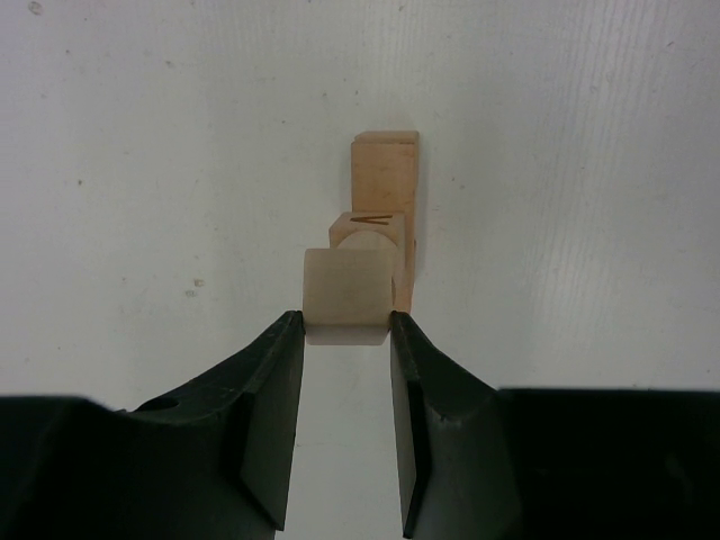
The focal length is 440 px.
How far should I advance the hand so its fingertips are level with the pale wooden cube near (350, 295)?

1.6 cm

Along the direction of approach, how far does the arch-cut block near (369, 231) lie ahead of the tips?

5.2 cm

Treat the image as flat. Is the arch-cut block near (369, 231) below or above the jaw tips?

above

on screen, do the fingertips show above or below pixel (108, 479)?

above

